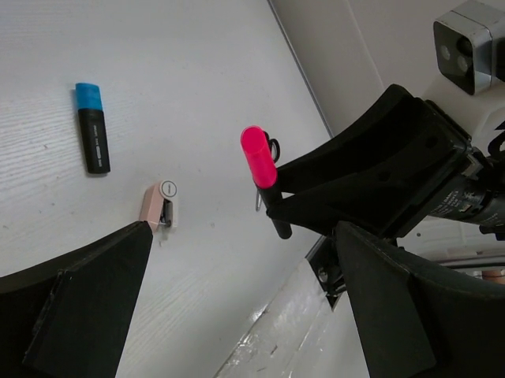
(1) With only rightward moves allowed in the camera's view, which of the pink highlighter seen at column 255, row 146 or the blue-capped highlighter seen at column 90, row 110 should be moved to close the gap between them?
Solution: the blue-capped highlighter
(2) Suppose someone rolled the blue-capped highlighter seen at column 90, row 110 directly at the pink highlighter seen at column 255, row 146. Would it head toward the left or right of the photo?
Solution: right
